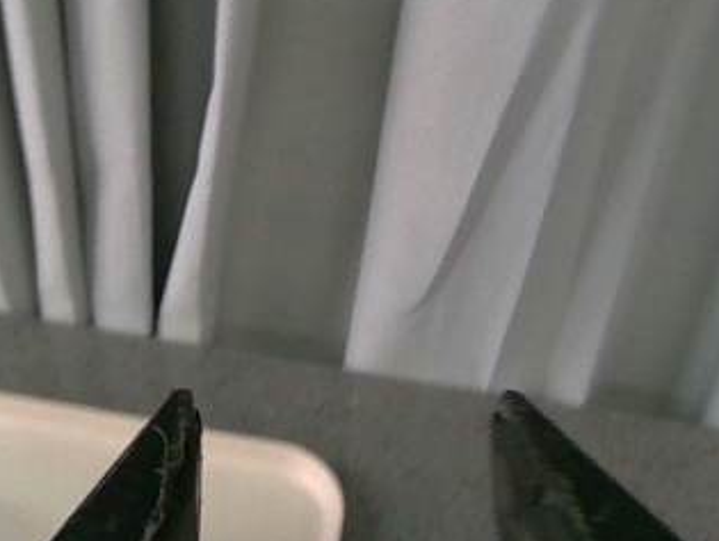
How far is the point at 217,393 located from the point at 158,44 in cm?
18.5

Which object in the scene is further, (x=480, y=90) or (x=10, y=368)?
(x=10, y=368)

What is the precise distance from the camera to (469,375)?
1.608 ft

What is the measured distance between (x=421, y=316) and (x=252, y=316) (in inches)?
3.87

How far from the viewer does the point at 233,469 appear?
439mm

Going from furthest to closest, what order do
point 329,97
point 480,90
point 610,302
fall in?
point 610,302, point 329,97, point 480,90

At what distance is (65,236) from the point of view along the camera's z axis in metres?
0.466

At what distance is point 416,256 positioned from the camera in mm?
432

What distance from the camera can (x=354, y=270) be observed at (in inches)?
18.78

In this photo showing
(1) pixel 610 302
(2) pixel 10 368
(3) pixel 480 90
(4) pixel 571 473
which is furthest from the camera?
(2) pixel 10 368

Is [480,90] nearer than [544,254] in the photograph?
Yes

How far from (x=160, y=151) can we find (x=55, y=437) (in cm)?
15.1

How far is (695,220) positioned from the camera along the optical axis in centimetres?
43.2

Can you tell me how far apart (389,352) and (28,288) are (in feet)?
0.684

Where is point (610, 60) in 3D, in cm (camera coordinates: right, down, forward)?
(9.6, -8.1, 35.6)

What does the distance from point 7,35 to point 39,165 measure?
6.8cm

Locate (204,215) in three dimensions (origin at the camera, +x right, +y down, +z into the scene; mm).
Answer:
(-77, -27, 441)

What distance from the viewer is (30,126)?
42.3 cm

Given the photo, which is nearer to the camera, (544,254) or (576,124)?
(576,124)

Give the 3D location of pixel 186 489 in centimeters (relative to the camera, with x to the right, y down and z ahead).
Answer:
(-1.6, 2.1, 8.5)

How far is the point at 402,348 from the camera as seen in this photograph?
0.481 metres

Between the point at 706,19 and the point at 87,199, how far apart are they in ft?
0.977

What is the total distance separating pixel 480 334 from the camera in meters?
0.464
